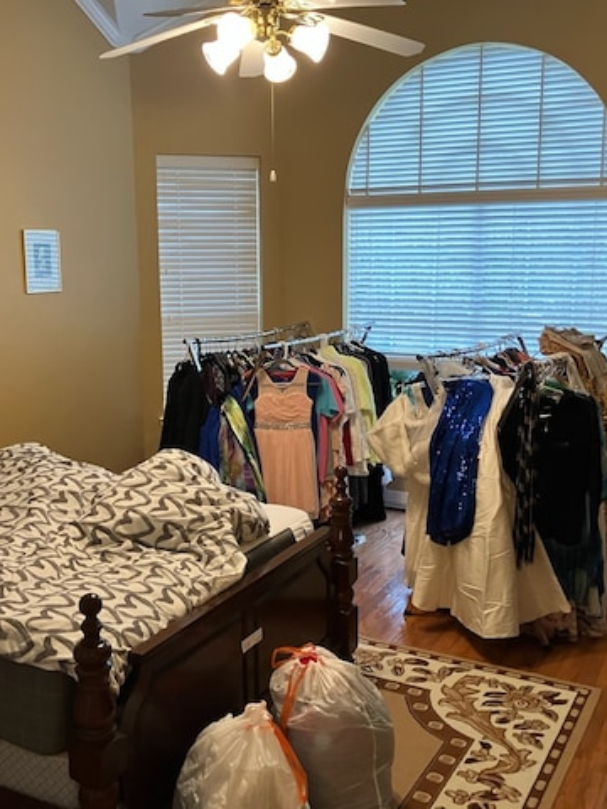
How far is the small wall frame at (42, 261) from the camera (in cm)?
451.2
